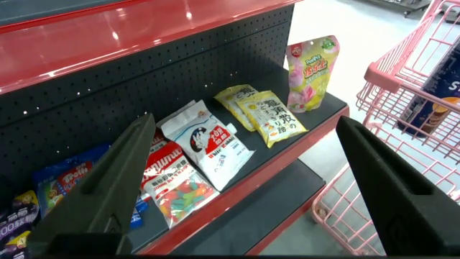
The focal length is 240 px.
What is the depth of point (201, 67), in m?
0.66
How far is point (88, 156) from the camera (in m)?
0.55
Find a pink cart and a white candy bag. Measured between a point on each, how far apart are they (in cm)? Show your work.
Pink cart: pixel (352, 226), depth ≈ 94.3 cm
White candy bag: pixel (216, 150), depth ≈ 56.2 cm
Difference across the image ≈ 61.9 cm
Depth difference = 94.3 - 56.2 = 38.1 cm
Straight-line distance = sqrt(difference across the image^2 + depth difference^2) = sqrt(61.9^2 + 38.1^2) = 72.7 cm
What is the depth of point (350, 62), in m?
1.98
